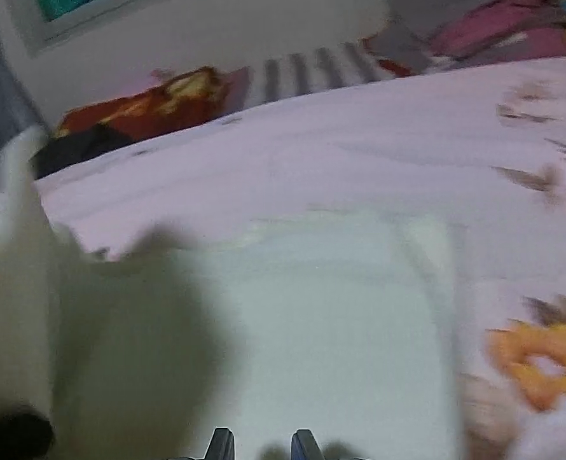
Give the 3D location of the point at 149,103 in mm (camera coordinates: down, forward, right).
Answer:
(-396, 1368, -395)

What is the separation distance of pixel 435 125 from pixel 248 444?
12.47 inches

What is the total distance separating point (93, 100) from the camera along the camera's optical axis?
188.5 cm

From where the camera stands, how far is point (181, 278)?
29.3 cm

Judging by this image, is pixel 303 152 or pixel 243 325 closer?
pixel 243 325

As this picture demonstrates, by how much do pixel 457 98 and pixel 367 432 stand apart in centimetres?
35.8

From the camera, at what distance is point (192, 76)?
138.9 centimetres

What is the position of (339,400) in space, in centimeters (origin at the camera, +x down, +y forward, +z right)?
(7.3, 19.5, 2.5)

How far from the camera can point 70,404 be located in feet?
0.746

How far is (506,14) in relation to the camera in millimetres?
1112

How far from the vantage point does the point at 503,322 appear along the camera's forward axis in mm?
216

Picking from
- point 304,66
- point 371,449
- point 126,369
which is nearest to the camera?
point 371,449

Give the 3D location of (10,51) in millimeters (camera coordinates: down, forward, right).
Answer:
(-842, 1723, -1149)

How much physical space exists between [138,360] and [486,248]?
0.210 metres

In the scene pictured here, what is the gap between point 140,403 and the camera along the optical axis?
8.63 inches

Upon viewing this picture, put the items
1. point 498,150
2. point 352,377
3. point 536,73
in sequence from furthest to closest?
point 536,73, point 498,150, point 352,377

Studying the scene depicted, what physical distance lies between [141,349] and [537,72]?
1.582 ft

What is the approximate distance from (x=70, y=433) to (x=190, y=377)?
0.238ft

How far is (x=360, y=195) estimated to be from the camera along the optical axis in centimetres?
33.5

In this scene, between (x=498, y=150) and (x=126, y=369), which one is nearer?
(x=126, y=369)

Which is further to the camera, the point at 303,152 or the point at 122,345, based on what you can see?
the point at 303,152

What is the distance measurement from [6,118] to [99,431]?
1.955 meters

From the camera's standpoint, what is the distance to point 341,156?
0.384 meters
